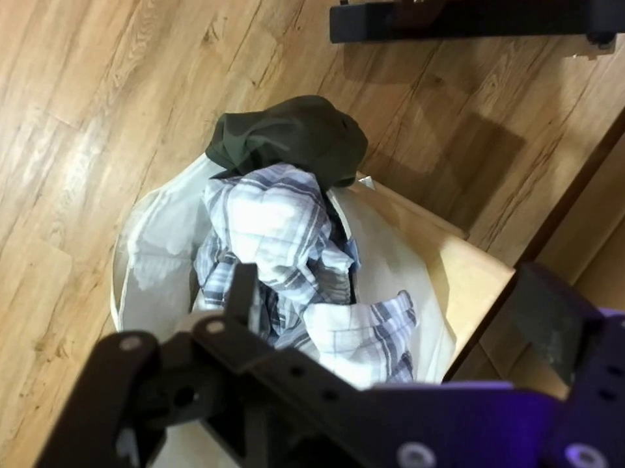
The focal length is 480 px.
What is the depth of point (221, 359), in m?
0.104
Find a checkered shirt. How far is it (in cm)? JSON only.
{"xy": [276, 223], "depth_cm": 40.3}
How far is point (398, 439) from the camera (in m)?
0.072
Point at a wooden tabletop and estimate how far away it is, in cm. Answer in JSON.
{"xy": [470, 273], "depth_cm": 74.0}
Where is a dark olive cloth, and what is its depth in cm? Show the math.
Location: (305, 134)
Endpoints: (216, 124), (366, 151)
Span in the image = √((366 - 216)² + (151 - 124)²) = 152 px
True span ≈ 15.5 cm
Distance = focal length · true span / span in the image = 480 · 15.5 / 152 = 48.9 cm
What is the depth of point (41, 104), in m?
1.253
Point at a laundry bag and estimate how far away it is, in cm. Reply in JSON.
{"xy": [161, 246], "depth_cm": 52.6}
